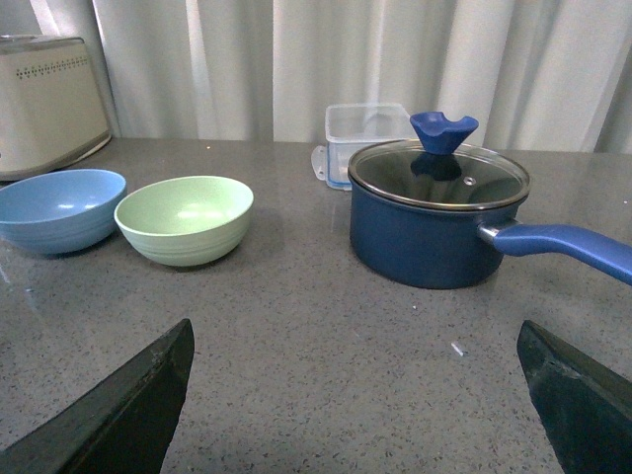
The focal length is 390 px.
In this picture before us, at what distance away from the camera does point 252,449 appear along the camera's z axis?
0.236 meters

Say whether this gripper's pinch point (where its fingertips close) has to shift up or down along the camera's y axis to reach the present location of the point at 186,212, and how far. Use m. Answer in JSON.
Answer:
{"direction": "up", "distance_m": 0.056}

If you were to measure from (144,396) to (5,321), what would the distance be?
13.66 inches

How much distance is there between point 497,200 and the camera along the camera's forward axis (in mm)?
323

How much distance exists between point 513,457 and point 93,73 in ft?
2.713

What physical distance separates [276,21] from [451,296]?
537 millimetres

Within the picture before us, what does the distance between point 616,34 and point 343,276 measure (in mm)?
617

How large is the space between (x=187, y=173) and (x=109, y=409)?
1.950 feet

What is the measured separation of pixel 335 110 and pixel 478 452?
60.1cm

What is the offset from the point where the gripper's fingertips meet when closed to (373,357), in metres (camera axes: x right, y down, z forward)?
(0.035, 0.065, 0.196)

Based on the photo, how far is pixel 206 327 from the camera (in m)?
0.324

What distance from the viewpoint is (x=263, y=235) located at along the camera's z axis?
452 millimetres

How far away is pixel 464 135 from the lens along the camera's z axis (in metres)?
0.348

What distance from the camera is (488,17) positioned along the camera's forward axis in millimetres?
607

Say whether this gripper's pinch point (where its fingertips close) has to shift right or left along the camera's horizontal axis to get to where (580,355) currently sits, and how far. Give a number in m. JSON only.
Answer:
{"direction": "right", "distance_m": 0.049}

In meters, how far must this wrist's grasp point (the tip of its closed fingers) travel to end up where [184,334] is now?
0.040

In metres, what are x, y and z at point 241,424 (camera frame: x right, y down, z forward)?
(-0.048, 0.116, 0.249)

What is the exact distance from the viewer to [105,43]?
68.8 cm

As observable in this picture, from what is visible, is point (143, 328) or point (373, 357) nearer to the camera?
point (373, 357)

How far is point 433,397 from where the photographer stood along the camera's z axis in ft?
0.874

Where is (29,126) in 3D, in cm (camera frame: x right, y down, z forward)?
(-41.3, -16.5, 55.9)

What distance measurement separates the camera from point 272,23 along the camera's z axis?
0.665 meters

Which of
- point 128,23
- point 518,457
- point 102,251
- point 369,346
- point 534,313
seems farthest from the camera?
point 128,23

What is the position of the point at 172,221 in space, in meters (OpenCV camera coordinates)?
(-0.163, -0.023, 0.445)

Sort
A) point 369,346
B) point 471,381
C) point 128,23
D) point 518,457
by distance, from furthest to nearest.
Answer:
point 128,23 → point 369,346 → point 471,381 → point 518,457

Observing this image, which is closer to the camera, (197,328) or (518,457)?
(518,457)
